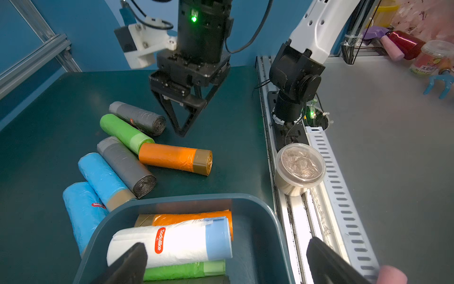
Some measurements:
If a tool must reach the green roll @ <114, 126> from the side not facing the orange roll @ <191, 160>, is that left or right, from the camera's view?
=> Left.
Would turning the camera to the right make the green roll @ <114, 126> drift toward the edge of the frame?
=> Yes.
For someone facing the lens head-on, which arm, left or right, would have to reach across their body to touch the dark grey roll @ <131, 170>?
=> Left.
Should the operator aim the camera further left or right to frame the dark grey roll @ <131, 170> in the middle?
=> Left.
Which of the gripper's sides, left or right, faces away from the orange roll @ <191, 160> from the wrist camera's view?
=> Right.
